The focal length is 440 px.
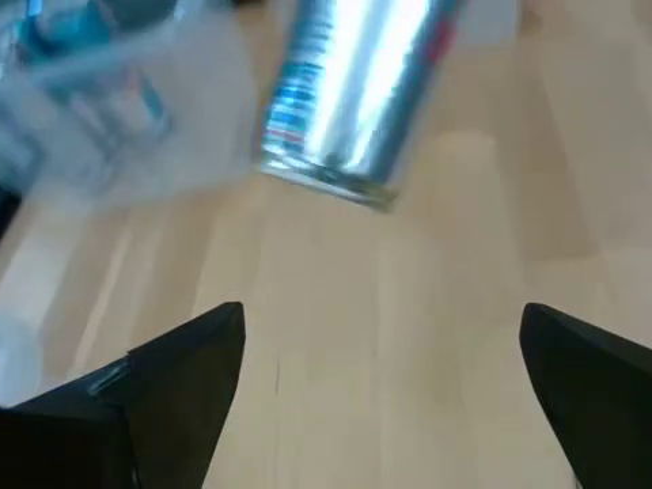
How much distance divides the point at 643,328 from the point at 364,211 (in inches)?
7.32

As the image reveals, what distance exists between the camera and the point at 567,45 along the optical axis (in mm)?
369

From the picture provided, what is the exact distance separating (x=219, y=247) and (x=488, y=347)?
0.690 ft

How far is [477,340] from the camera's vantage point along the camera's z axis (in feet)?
0.838

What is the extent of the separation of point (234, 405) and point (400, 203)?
0.591ft

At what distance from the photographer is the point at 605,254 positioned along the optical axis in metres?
0.262

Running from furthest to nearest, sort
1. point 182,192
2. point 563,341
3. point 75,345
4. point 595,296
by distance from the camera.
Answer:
1. point 182,192
2. point 75,345
3. point 595,296
4. point 563,341

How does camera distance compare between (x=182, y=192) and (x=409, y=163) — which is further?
(x=182, y=192)

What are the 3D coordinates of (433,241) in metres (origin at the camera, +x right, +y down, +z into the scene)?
(0.074, -0.002, 0.300)

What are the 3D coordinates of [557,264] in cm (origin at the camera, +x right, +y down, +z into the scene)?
(14.2, 1.2, 26.7)

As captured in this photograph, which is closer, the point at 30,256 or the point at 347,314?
the point at 347,314

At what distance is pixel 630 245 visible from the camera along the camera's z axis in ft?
0.856

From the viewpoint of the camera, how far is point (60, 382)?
31.8 cm

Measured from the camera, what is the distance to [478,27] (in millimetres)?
407

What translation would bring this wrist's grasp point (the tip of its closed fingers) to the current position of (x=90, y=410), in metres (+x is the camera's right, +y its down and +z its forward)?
(-0.042, 0.002, -0.052)

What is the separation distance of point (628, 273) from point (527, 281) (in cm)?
5.5

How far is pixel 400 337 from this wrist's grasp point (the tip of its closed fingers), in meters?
0.168

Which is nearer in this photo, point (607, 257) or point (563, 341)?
point (563, 341)

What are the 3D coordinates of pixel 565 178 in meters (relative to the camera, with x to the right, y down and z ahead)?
(0.164, -0.045, 0.299)

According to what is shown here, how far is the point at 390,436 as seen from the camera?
239 mm

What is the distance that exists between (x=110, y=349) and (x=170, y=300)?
0.054 metres

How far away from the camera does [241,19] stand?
0.542 m

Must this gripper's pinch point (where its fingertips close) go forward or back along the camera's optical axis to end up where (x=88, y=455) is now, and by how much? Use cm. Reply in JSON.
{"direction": "back", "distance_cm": 5.8}

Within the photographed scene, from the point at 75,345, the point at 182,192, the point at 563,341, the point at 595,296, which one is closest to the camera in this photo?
the point at 563,341

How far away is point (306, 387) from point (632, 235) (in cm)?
21.9

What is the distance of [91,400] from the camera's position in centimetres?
6.1

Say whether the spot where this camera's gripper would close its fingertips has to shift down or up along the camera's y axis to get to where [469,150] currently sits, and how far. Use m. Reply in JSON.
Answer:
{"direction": "up", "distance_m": 0.092}
